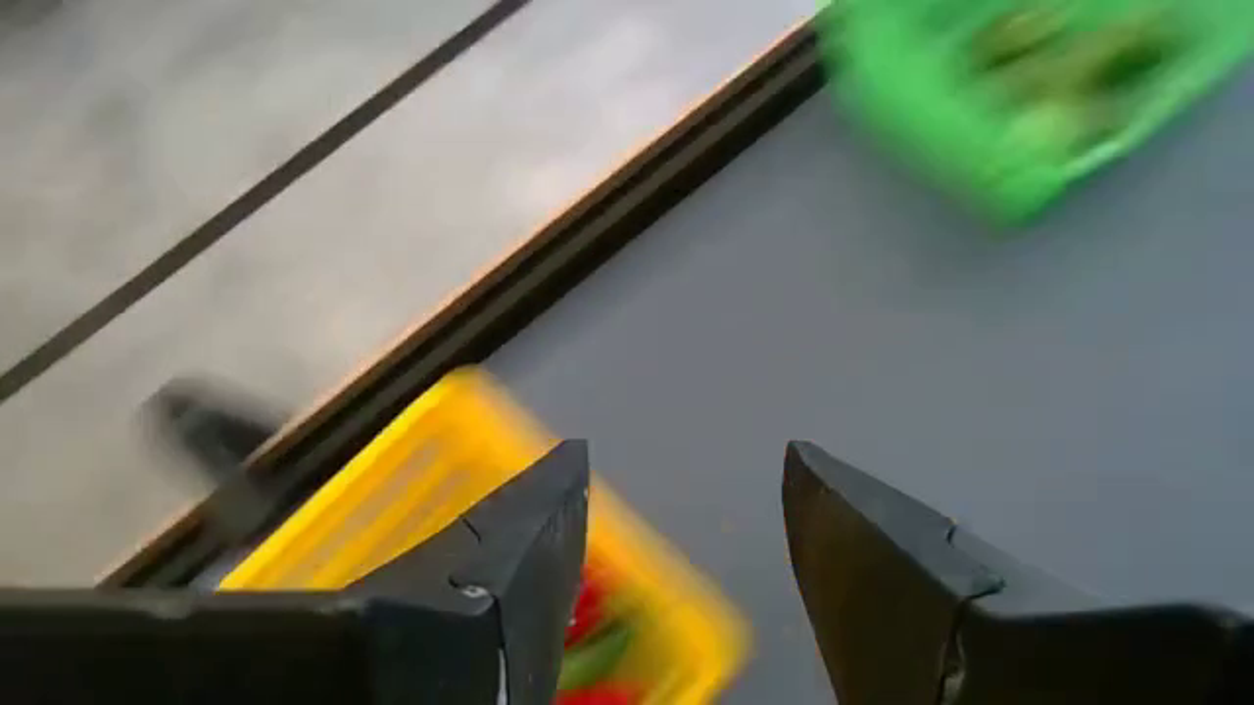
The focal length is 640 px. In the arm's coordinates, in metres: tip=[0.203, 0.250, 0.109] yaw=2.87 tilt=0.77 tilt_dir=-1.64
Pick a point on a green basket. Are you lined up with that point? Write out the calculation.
Green basket: pixel (912, 91)
Spot straight below the gripper: (734, 549)
Error right in the picture ~ 0.079 m
Error up in the picture ~ 0.162 m
Picture right, in the arm's axes = (cos(yaw), sin(yaw)) = (cos(2.87), sin(2.87)) = (-0.963, 0.268)
Picture up, in the arm's axes = (-sin(yaw), cos(yaw)) = (-0.268, -0.963)
Move = error right * picture right + error up * picture up = 0.079 * (-0.963, 0.268) + 0.162 * (-0.268, -0.963) = (-0.119, -0.135) m
Goal = tip + move = (0.203, 0.250) + (-0.119, -0.135) = (0.084, 0.115) m
Length of the move = sqrt((-0.119)**2 + (-0.135)**2) = 0.180 m
Lined up (within 0.02 m)? 0.180 >= 0.02, so no
